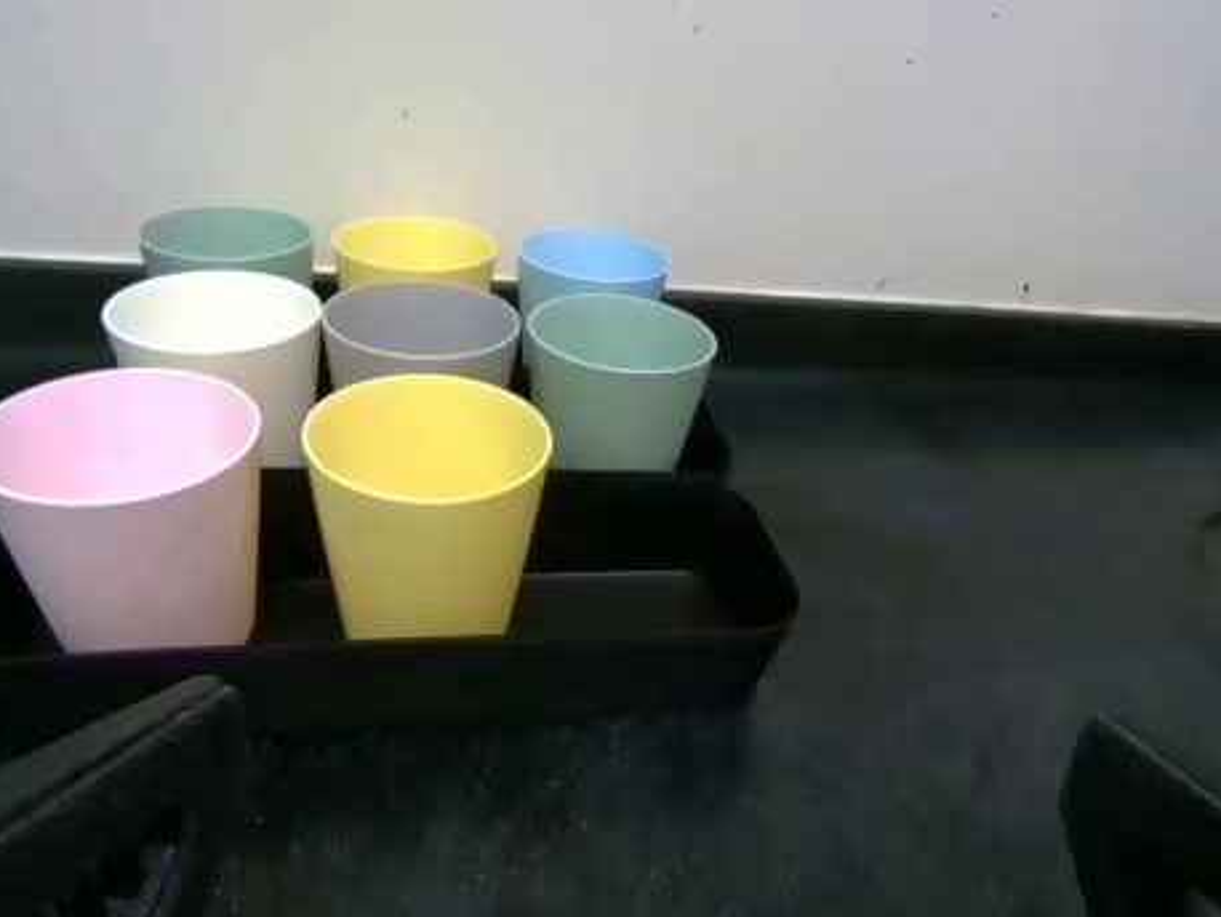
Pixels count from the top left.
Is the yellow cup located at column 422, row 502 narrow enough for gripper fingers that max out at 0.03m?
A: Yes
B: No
B: No
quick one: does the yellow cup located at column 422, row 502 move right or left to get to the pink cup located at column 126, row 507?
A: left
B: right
A: left
